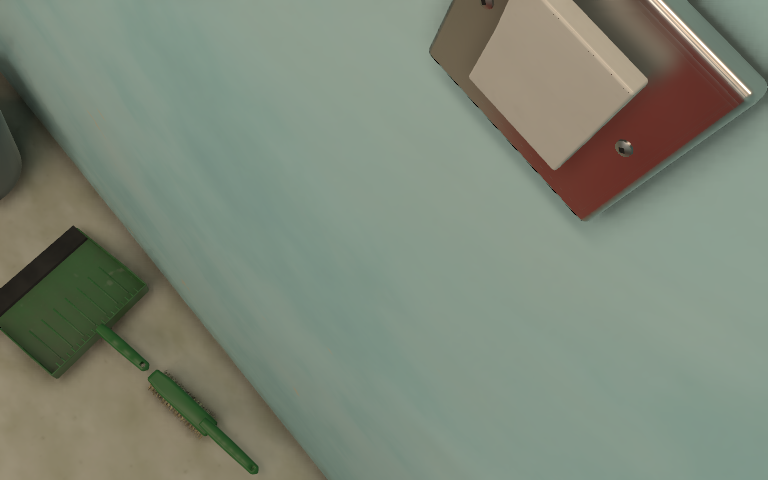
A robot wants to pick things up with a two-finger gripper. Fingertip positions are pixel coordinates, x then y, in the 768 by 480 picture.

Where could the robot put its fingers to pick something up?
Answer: [[111, 353], [118, 329]]

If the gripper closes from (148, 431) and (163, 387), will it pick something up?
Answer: No

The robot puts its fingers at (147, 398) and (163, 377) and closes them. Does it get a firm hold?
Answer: No

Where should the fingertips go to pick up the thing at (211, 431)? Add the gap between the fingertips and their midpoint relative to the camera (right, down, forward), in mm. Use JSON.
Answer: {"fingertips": [[193, 434], [214, 412]], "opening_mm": 57, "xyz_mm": [-354, 362, 1324]}

